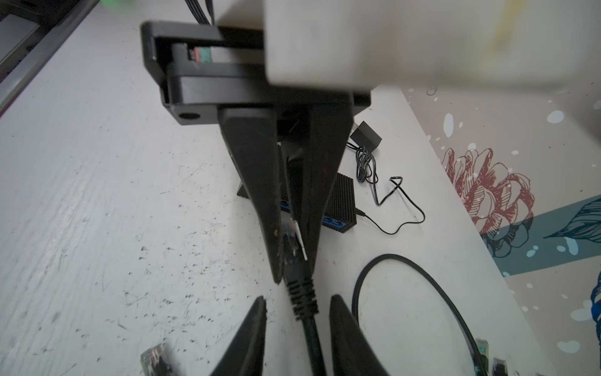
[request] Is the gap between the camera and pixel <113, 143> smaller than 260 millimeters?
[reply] Yes.
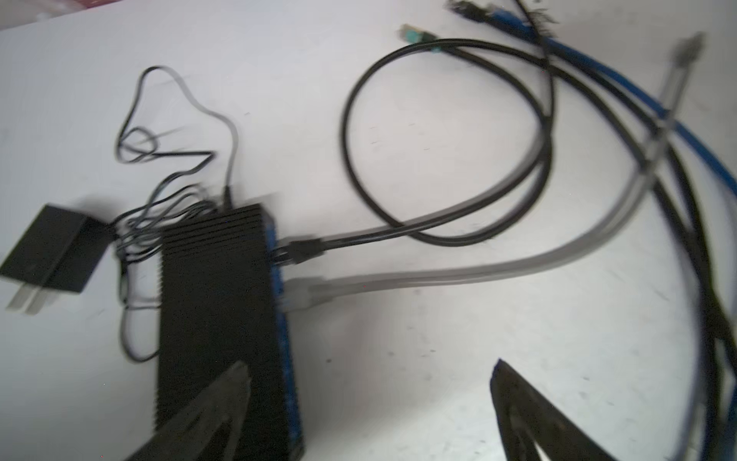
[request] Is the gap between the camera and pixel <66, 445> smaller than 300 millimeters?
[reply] Yes.
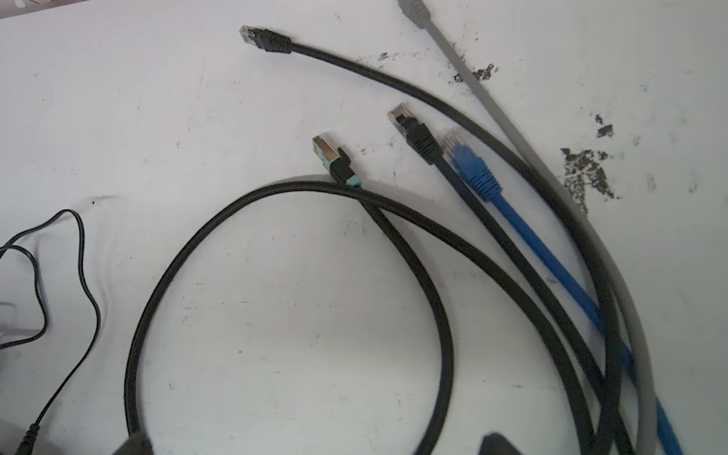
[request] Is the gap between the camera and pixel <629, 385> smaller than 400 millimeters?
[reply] Yes.
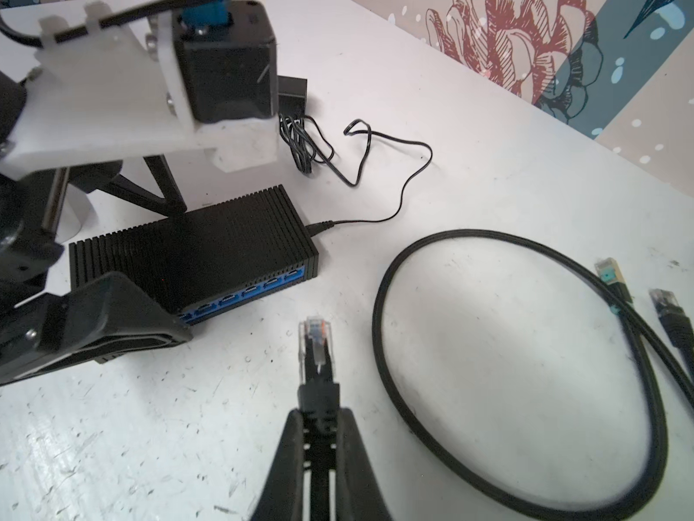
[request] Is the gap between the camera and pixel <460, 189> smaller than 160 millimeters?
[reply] No.
